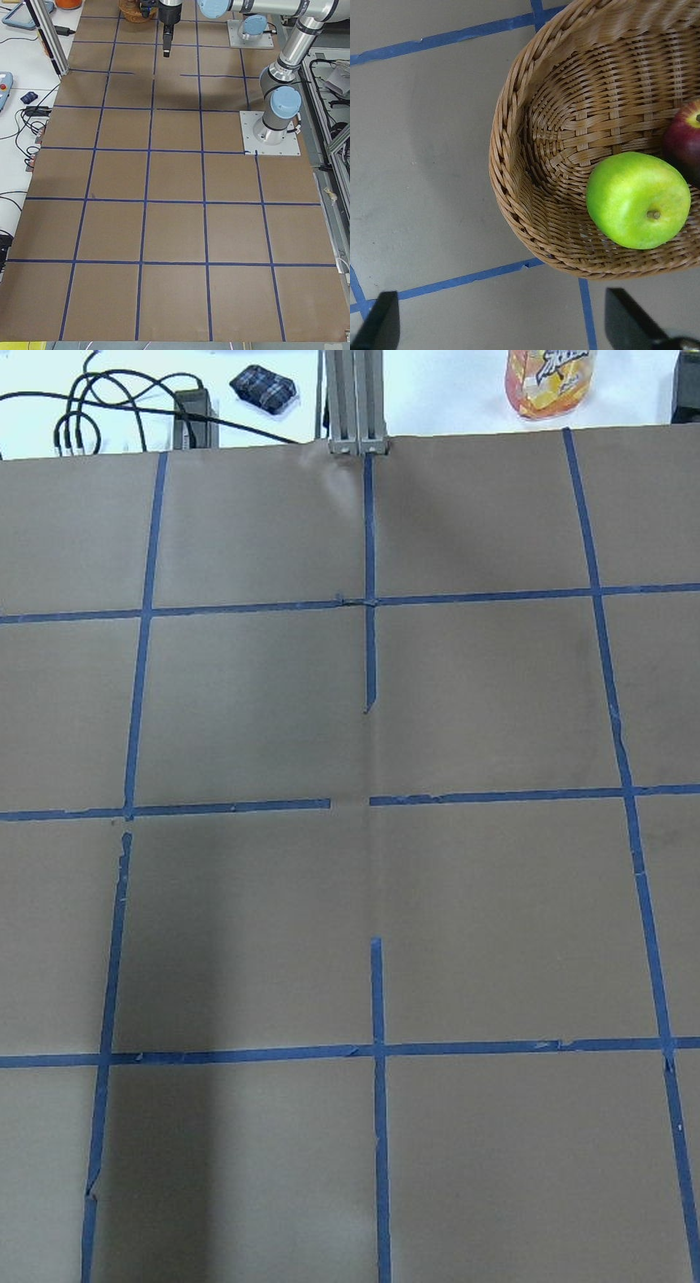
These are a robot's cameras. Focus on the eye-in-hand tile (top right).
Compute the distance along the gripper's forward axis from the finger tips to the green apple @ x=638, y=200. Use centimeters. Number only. 11.6
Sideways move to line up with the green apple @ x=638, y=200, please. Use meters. right: 0.119
